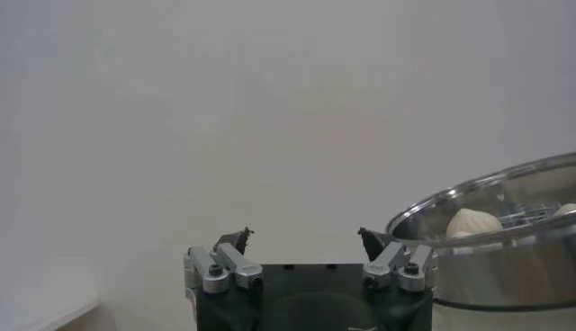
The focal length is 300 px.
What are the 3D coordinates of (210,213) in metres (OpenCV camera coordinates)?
(-0.178, 0.105, 0.662)

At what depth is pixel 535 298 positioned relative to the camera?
246 mm

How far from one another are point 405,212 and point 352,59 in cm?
35.1

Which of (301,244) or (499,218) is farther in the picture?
(301,244)

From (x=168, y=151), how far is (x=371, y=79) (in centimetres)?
47.4

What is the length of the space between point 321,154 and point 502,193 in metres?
0.330

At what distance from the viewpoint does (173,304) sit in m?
0.670

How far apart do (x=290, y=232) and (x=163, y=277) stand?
0.309 meters

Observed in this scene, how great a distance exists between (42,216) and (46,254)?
0.088 m

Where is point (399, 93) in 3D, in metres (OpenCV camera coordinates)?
(0.235, -0.158, 0.634)

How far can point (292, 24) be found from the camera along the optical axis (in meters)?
0.643

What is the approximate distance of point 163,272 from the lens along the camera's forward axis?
2.197ft

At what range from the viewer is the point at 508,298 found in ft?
0.840

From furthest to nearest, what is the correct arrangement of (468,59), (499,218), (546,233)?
(468,59) > (499,218) > (546,233)

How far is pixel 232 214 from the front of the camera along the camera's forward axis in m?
0.659

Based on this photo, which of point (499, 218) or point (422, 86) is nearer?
point (499, 218)

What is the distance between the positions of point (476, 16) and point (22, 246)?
3.740ft

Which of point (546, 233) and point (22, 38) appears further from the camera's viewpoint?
point (22, 38)

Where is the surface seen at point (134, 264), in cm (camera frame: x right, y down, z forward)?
(-35.5, 22.4, 67.3)

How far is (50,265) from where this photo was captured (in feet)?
2.236

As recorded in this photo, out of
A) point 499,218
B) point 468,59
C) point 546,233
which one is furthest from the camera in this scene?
point 468,59

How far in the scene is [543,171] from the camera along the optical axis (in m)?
0.422

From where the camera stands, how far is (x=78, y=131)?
672 mm
